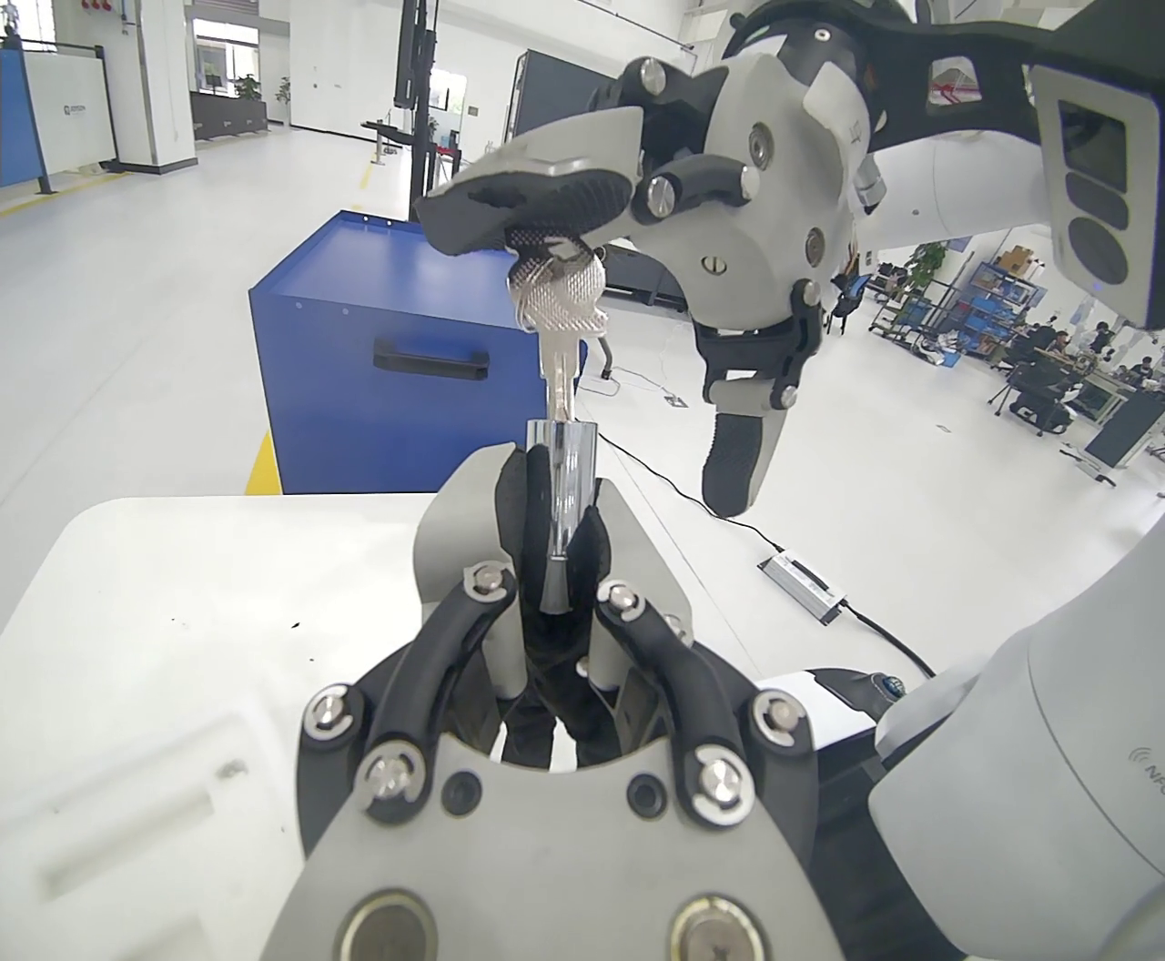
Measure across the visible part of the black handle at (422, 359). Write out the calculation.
True size: about 13.8 cm
Edge pixels: (373, 353), (488, 367)
Apparent size = sqrt((488 - 373)^2 + (367 - 353)^2) = 116 px
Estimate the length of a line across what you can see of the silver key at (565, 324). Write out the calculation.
True size: about 2.2 cm
Edge pixels: (522, 326), (605, 323)
Apparent size = sqrt((605 - 522)^2 + (326 - 323)^2) = 83 px
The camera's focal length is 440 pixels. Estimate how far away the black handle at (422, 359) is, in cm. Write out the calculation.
Depth = focal length * true size / apparent size = 440 * 13.8 / 116 = 52.3 cm
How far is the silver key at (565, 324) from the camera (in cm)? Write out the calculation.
Depth = focal length * true size / apparent size = 440 * 2.2 / 83 = 11.7 cm
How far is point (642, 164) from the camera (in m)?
0.102
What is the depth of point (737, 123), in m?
0.102
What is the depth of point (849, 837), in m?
0.629
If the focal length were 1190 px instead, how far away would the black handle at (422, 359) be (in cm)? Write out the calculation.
Depth = focal length * true size / apparent size = 1190 * 13.8 / 116 = 141.6 cm
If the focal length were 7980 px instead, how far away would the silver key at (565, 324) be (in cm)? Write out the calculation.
Depth = focal length * true size / apparent size = 7980 * 2.2 / 83 = 211.5 cm
